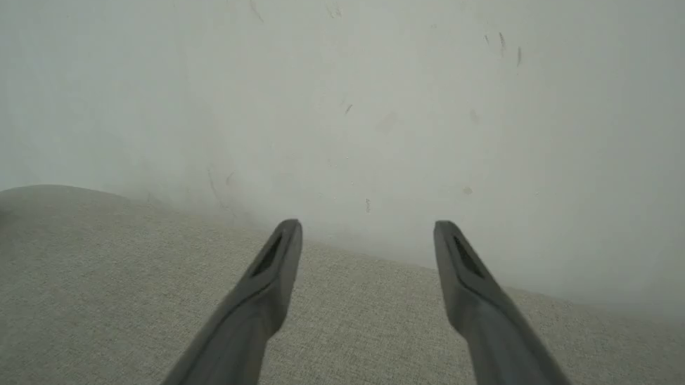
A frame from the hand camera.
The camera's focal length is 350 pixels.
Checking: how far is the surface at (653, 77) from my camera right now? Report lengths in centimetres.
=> 27.4 centimetres
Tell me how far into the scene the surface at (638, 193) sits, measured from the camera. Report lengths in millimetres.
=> 321 millimetres
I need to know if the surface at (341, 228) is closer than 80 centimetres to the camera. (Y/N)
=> Y
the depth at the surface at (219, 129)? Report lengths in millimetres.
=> 509 millimetres
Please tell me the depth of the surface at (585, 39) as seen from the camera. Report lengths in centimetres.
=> 28.3 centimetres
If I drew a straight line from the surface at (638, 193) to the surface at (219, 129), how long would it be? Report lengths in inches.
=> 20.5 inches
